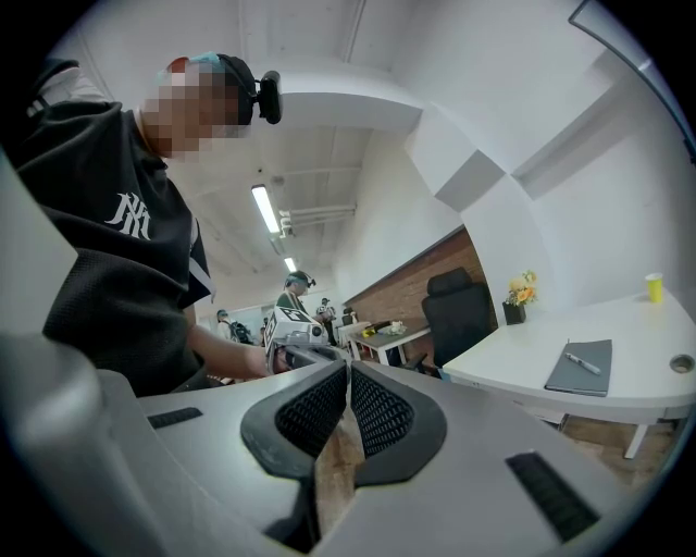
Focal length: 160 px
the spot at (273, 370) depth from viewpoint (cm)	24
farther from camera (the spot at (480, 367) vs the spot at (296, 224))	spot at (296, 224)
lens-to-spot at (302, 227) distance (cm)	341
